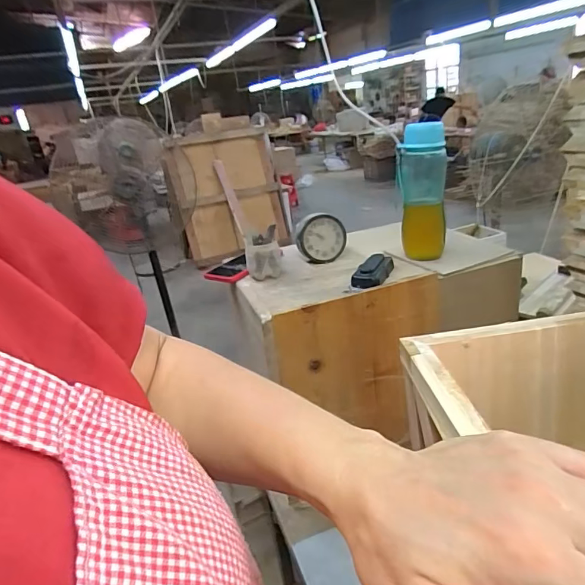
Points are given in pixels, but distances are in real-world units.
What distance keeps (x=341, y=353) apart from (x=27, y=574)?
59.0 centimetres

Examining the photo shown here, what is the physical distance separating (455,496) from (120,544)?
0.443 ft

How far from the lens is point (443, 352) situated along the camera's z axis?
1.143ft

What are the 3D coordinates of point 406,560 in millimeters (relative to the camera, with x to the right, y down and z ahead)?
(45, 105, 174)

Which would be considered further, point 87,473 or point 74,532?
point 87,473

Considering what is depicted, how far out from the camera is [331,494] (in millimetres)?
221

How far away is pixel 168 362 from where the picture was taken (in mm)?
336

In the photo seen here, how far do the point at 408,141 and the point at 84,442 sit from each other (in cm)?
67.3

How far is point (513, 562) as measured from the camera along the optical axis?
157mm

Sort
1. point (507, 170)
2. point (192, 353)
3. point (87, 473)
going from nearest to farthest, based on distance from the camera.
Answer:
point (87, 473) < point (192, 353) < point (507, 170)

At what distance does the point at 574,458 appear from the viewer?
0.663 ft

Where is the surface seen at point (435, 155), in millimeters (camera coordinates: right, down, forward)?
(241, -229, 729)

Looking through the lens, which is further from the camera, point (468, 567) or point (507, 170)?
point (507, 170)

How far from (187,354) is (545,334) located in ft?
0.93

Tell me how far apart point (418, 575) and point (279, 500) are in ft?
2.19

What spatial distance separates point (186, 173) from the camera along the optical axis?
2.81 meters

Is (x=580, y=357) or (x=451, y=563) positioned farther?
(x=580, y=357)

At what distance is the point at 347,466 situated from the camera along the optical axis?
226mm

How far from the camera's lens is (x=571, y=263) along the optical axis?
56.1cm

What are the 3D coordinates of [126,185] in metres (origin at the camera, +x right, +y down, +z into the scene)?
(-0.629, -0.408, 1.724)

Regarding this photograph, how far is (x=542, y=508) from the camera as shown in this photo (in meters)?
0.17

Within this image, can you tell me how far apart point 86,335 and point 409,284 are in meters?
0.55

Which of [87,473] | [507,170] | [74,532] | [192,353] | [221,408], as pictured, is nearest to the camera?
[74,532]
